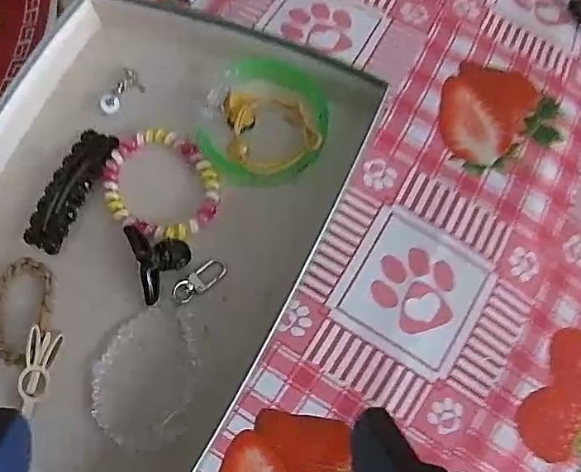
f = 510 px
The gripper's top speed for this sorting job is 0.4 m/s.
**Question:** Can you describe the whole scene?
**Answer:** A shallow, pale box holds several small accessories, including bracelets, hair clips and a metal clasp. It sits on a red, pink and white checked tablecloth printed with strawberries and paw prints.

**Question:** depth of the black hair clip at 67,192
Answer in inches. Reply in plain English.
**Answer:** The depth is 10.7 inches.

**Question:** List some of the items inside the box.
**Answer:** Beaded bracelets, green band, hair clips, metal clasp, small charm

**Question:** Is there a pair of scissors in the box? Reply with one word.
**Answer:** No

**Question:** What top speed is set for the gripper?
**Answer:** 0.4 m/s

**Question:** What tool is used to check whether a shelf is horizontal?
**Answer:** A spirit level

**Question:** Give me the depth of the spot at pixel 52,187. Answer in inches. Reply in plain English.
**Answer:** 10.8 inches from the camera.

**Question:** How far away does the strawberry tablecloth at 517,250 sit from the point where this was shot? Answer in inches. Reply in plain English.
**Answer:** Looks like 10.6 inches.

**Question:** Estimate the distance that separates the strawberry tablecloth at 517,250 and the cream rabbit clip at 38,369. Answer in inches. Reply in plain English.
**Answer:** I get 10.9 inches.

